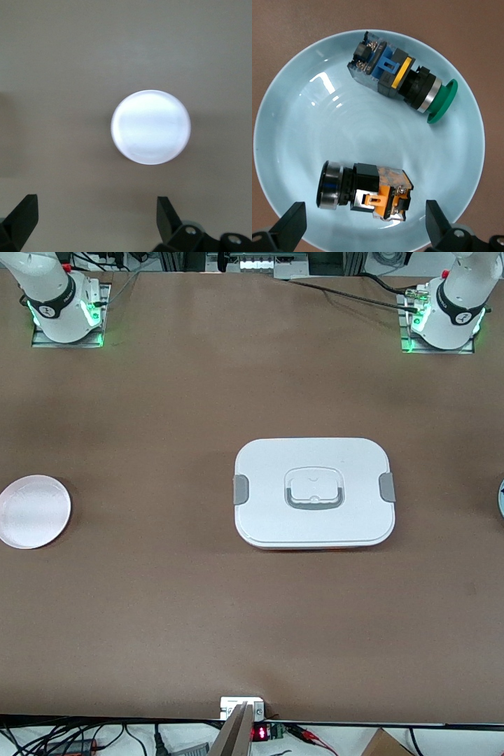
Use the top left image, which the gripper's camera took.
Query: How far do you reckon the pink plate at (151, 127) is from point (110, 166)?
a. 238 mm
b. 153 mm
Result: b
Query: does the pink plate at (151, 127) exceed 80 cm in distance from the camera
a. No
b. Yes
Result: a
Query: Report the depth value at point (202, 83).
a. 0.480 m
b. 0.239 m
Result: a
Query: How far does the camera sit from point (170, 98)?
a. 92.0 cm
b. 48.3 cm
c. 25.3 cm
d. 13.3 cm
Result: b
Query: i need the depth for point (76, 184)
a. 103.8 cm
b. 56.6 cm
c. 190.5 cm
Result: b
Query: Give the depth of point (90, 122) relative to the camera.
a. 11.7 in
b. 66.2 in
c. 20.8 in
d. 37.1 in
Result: c
